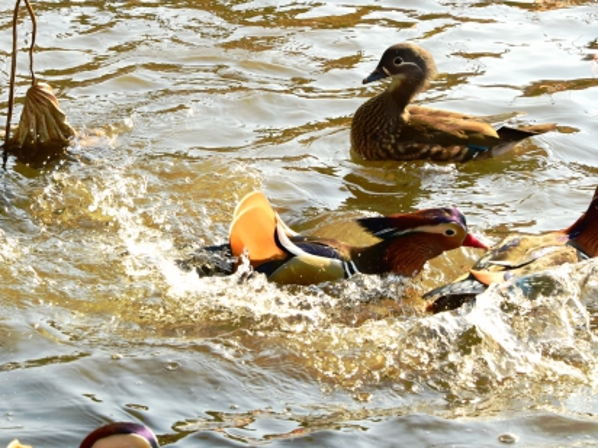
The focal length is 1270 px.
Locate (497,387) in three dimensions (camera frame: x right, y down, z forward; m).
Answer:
(0.79, 0.65, 5.17)

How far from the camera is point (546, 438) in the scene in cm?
482

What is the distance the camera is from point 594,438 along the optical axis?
4820 mm

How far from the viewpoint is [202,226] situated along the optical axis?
631 centimetres

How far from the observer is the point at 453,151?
7.21 metres

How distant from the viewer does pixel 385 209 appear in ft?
22.7

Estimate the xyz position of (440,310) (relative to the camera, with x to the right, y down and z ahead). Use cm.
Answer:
(61, 38, 557)

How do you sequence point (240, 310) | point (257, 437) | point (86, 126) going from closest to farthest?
1. point (257, 437)
2. point (240, 310)
3. point (86, 126)

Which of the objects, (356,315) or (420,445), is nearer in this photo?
(420,445)

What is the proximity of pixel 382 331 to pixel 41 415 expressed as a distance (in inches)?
61.9

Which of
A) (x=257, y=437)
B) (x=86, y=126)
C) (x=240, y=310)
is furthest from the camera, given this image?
(x=86, y=126)

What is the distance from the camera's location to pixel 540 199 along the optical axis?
22.5 feet

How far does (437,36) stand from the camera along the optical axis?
28.5 feet

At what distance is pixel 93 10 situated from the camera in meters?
8.84

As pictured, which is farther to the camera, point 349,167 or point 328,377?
point 349,167

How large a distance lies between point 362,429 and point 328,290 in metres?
1.17

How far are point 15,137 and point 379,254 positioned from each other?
7.25 feet

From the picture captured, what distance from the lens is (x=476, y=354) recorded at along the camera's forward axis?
539cm

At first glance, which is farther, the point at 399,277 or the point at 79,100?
the point at 79,100

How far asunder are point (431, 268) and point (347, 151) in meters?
1.36

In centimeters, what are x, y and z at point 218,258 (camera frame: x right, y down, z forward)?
(-37, 16, 575)

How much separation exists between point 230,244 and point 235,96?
84.8 inches

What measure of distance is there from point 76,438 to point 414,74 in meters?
3.46
